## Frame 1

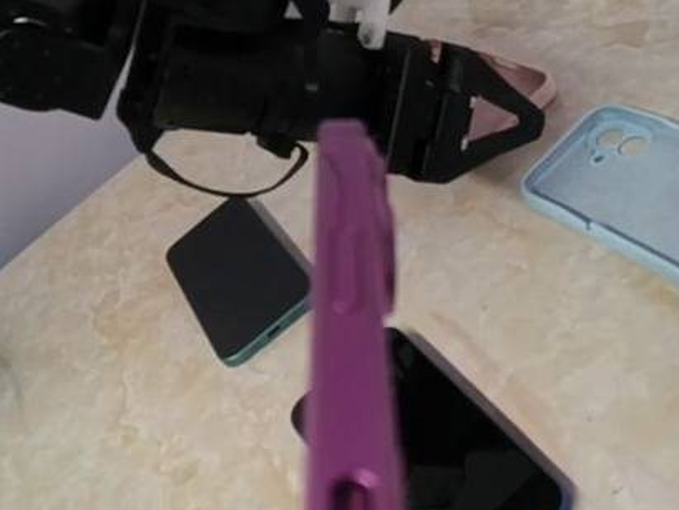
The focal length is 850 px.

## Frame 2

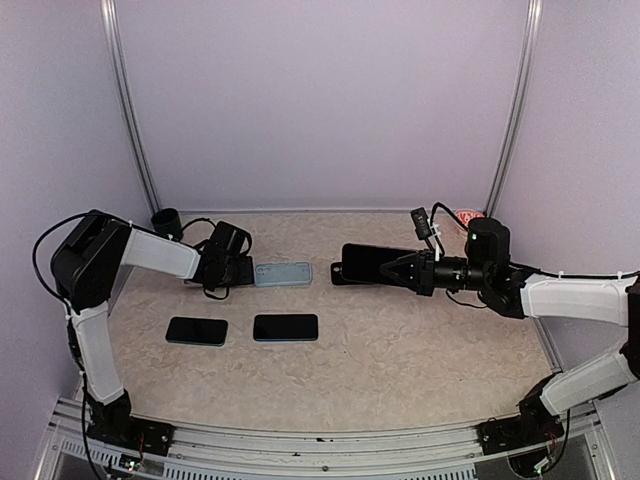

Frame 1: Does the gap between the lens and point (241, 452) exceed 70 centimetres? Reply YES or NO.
NO
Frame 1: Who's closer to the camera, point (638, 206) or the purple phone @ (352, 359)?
the purple phone @ (352, 359)
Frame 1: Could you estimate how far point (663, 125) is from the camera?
approx. 42.6 centimetres
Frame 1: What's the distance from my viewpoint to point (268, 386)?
approx. 45.6 centimetres
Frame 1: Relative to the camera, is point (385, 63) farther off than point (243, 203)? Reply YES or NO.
NO
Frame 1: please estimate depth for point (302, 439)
approx. 41.3 centimetres
